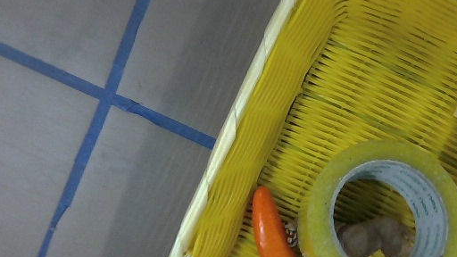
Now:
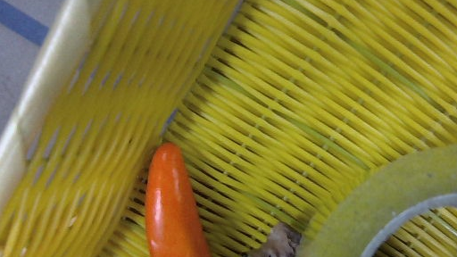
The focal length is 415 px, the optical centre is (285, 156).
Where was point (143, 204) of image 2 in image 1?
[249, 225]
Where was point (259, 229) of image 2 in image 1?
hidden
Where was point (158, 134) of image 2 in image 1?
[255, 181]
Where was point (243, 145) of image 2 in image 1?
[303, 181]
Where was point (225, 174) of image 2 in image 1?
[294, 200]
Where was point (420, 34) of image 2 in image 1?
[393, 103]
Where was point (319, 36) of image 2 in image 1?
[336, 114]
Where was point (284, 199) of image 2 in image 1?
hidden
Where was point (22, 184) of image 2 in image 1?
[203, 213]
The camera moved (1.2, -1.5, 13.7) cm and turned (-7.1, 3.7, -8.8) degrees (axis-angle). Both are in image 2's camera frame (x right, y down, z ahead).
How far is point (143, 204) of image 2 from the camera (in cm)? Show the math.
Match in image 1: (249, 225)
Lens distortion: small
Corrected for the turn = (249, 225) rotated by (7.1, -3.7, 8.8) degrees = (216, 165)
Shift in x = 216 − 143 = 73 px
Pixels from centre = 216 − 285 = -69 px
Depth = (focal length × move right − pixels from centre × move ahead) ÷ shift = (415 × 1.2 − (-69) × 13.7) ÷ 73 = (498 − (-945.3)) ÷ 73 = 1443.3 ÷ 73 = 19.8 cm
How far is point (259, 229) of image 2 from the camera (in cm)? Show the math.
Match in image 1: hidden, so can't triangulate
Estimated depth ≈ 20.3 cm
